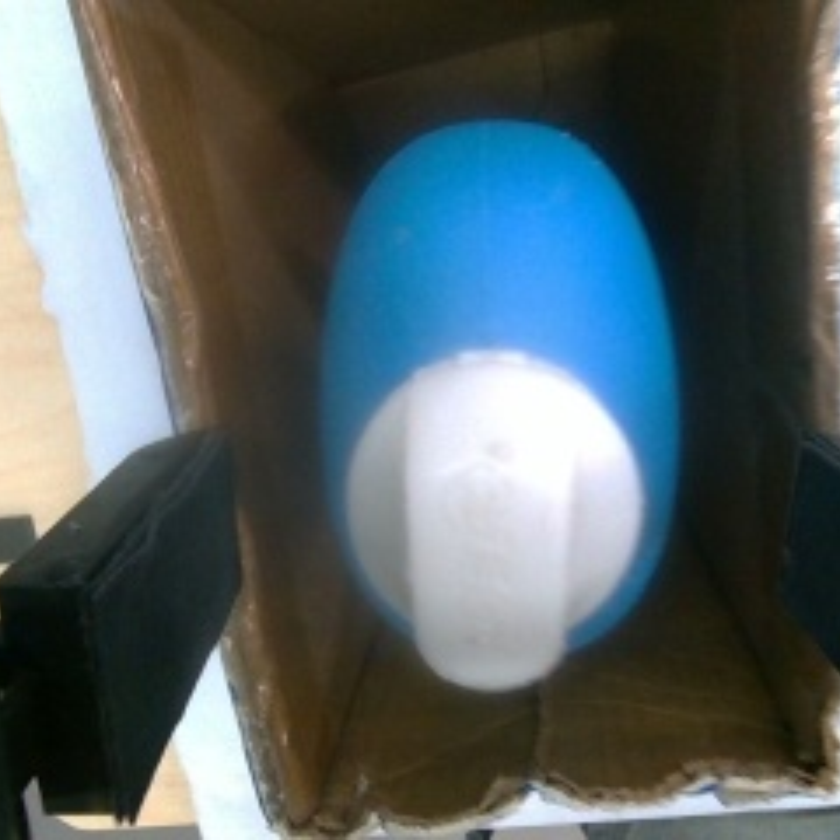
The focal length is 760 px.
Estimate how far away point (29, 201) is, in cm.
28.3
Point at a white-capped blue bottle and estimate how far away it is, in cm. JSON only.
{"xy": [498, 421], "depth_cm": 7.9}
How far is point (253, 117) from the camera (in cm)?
15.8
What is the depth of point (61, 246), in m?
0.28
